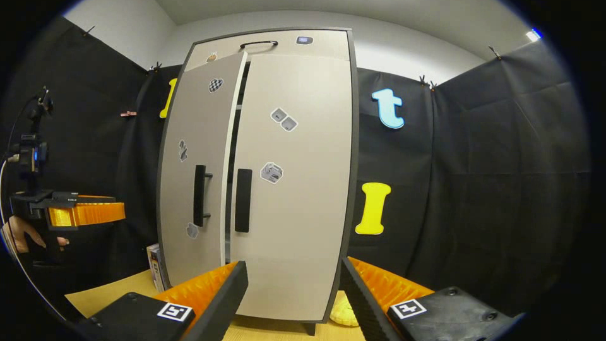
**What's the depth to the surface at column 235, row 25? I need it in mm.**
1318

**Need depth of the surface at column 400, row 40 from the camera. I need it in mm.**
1248

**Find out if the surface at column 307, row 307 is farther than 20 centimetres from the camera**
Yes.

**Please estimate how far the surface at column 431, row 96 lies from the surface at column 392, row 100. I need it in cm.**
33

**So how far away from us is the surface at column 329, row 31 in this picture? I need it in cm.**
50

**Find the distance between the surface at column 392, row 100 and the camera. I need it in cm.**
109

